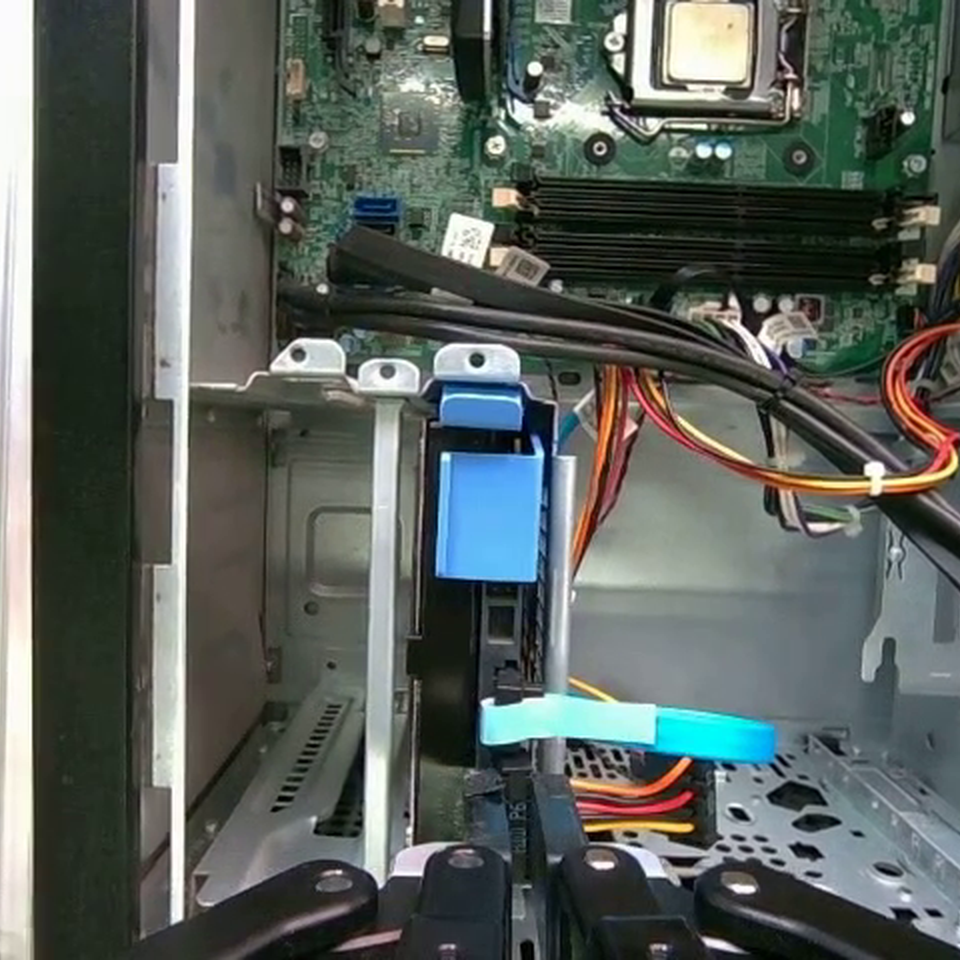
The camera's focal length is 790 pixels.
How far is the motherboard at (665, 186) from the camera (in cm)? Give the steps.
Actual size ≈ 24.3 cm
Opposite edges: (277, 186), (929, 186)
Apparent size = 929 - 277 = 652 px
Depth = focal length · actual size / apparent size = 790 · 24.3 / 652 = 29.4 cm
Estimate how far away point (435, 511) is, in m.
0.17
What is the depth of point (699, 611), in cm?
32.0
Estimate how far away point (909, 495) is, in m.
0.22
